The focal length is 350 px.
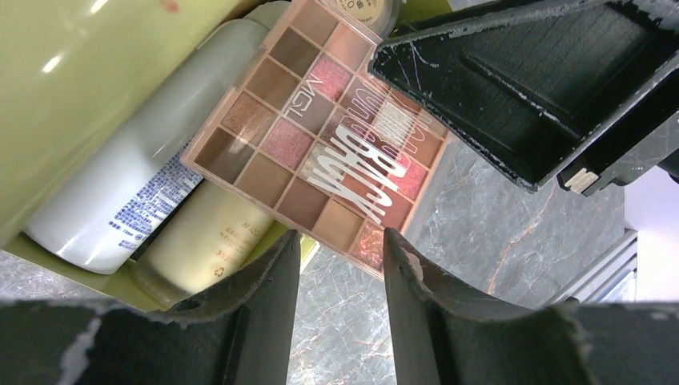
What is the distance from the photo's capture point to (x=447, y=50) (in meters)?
0.124

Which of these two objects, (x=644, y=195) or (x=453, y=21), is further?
(x=644, y=195)

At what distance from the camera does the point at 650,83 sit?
9.8cm

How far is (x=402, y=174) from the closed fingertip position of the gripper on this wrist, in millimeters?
51

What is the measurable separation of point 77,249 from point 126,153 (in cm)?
4.1

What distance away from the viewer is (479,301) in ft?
0.241

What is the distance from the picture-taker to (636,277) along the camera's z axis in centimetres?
60.3

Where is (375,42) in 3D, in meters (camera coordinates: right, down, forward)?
(0.016, -0.077, 0.175)

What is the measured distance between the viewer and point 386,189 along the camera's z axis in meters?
0.174

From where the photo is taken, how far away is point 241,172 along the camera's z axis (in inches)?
5.93

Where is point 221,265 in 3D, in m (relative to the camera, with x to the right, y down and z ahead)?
(-0.060, 0.035, 0.168)

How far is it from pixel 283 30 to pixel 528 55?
10.0 centimetres

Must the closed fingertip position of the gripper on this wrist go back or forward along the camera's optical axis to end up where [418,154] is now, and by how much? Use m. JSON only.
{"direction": "forward", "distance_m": 0.033}

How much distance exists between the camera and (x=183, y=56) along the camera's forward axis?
0.494ft

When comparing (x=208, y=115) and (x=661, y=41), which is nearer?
(x=661, y=41)

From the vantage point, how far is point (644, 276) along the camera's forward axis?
23.28 inches

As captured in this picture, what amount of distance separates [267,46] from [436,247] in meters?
0.241

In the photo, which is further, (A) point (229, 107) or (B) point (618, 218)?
(B) point (618, 218)

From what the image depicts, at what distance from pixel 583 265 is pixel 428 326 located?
53.5 cm

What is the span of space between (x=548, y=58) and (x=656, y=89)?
33mm

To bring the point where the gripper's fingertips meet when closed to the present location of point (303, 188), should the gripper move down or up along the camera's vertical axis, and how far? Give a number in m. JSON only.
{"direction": "up", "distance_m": 0.021}

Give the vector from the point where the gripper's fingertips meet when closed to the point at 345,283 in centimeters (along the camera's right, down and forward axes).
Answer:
(0.2, 5.3, 12.7)

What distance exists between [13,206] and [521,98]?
0.177 meters

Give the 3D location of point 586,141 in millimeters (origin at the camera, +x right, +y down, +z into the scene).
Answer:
(76, -16, 109)

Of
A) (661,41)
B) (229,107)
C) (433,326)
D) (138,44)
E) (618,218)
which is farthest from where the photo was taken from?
(618,218)

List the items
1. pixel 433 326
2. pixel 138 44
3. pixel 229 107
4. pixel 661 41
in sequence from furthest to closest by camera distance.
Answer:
pixel 229 107, pixel 138 44, pixel 661 41, pixel 433 326

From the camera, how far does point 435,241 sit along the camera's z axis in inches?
12.74
